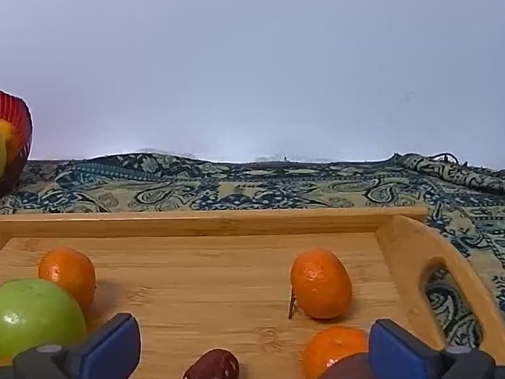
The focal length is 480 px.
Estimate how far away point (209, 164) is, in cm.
57.5
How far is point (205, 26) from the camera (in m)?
0.613
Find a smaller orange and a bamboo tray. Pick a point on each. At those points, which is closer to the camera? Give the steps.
Smaller orange: at (338, 341), depth ≈ 22.0 cm
Bamboo tray: at (202, 280), depth ≈ 32.0 cm
Depths: 22.0 < 32.0
Closer: smaller orange
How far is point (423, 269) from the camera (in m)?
0.297
